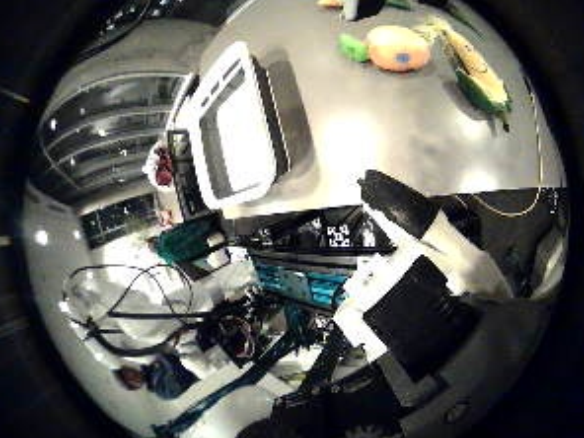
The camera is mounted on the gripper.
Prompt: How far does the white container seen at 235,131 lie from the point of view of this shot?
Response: Approx. 39.1cm

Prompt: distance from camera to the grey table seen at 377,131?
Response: Approx. 21.6cm

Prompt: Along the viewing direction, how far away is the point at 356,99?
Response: Approx. 21.5cm

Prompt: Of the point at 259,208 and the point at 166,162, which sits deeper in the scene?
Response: The point at 166,162

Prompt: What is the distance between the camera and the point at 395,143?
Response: Approx. 20.5cm

